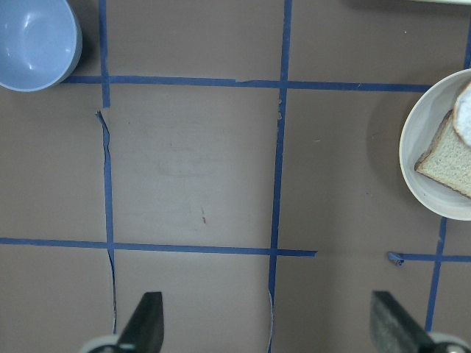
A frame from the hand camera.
[INFO] the bread at (445, 162) offset from fingertips: right: 0.261 m, up: 0.045 m and forward: 0.301 m
[INFO] the plate at (449, 204) offset from gripper (L/R): right: 0.279 m
[INFO] distance from camera to the plate at (449, 204): 0.473 m
